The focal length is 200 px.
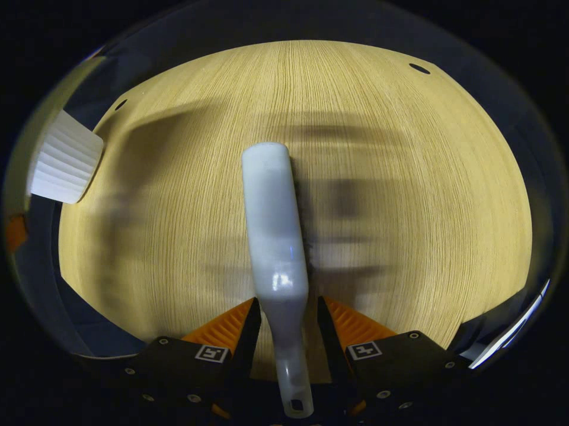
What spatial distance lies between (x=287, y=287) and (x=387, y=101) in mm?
256

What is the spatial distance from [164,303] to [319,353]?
16.6cm

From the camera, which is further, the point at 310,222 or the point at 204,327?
the point at 310,222

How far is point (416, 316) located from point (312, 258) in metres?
0.130

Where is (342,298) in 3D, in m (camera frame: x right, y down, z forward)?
(0.049, 0.080, 0.137)

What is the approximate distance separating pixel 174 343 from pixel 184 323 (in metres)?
0.111

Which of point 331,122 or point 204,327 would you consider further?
point 331,122

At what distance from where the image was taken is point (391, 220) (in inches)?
5.75

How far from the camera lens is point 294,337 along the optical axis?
0.359 feet

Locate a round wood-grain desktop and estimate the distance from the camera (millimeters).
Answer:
[405,195], 149 millimeters

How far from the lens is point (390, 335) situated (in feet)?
0.233

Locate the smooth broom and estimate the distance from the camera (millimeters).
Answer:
(275, 225), 116 millimeters

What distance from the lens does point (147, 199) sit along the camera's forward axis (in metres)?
0.175

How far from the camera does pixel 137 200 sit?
0.177 metres

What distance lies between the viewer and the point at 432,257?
13.4cm

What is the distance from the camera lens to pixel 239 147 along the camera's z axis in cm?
17.5

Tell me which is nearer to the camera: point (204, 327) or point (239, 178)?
point (204, 327)

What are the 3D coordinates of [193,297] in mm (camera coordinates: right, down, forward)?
(-87, 92, 150)

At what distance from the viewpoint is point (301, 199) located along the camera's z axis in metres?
0.158
